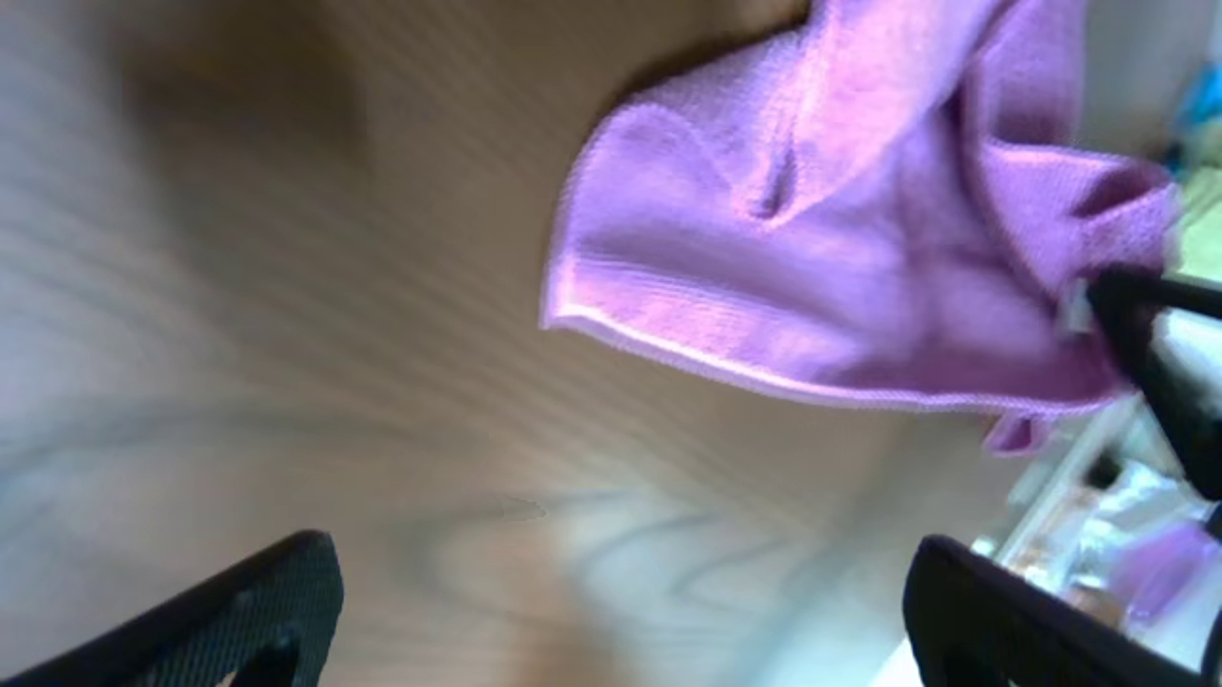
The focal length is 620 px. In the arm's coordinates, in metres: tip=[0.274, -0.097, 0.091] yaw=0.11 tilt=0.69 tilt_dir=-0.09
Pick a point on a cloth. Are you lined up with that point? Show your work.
Cloth: pixel (837, 218)
Going straight down, the gripper lands at: (363, 299)
Error right in the image ≈ 0.179 m
Error up in the image ≈ -0.013 m, after correcting for the viewing angle (in raw pixels, the point is above the landing spot)
Image right, in the arm's axes = (cos(yaw), sin(yaw)) = (cos(0.11), sin(0.11)) = (0.994, 0.110)
Image up, in the arm's axes = (-sin(yaw), cos(yaw)) = (-0.110, 0.994)
Move = error right × image right + error up × image up = 0.179 × (0.994, 0.110) + (-0.013) × (-0.110, 0.994) = (0.179, 0.007) m
New position = tip + move = (0.274, -0.097) + (0.179, 0.007) = (0.453, -0.090) m
Distance to move = √(0.179² + 0.007²) = 0.179 m
Lined up (within 0.02 m)? 0.179 ≥ 0.02, so no
